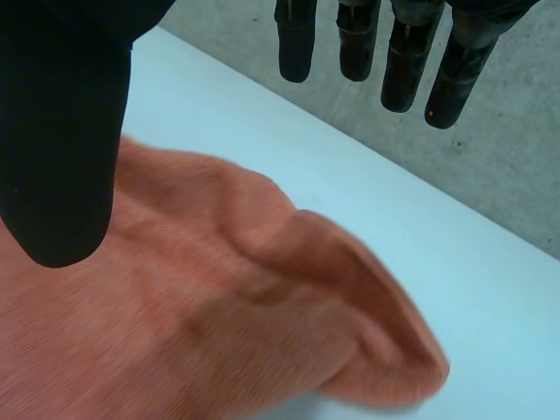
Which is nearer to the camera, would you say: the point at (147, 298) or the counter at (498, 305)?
The point at (147, 298)
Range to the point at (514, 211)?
584 mm
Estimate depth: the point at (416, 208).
555 mm
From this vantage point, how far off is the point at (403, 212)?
536 mm
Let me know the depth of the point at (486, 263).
506 mm
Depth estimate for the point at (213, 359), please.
311 mm
